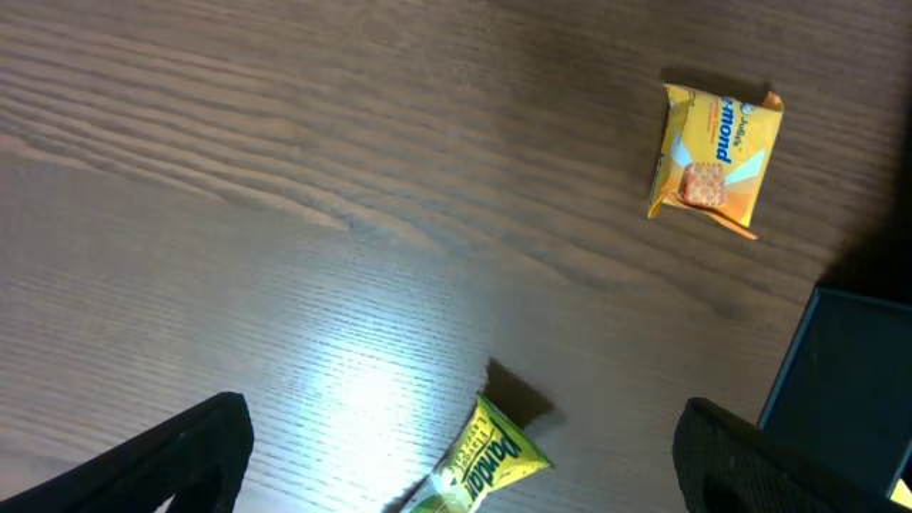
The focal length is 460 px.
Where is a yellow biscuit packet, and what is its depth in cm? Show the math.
Position in the image: (720, 128)
Edges: (707, 215), (724, 98)
Size in pixels = sqrt((724 - 707)**2 + (215 - 98)**2) = 118 px
Physical size ~ 5.9 cm
Depth = focal length * physical size / size in pixels = 460 * 5.9 / 118 = 23.0 cm
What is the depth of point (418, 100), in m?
0.264
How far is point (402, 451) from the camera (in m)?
0.287
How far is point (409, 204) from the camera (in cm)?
27.0
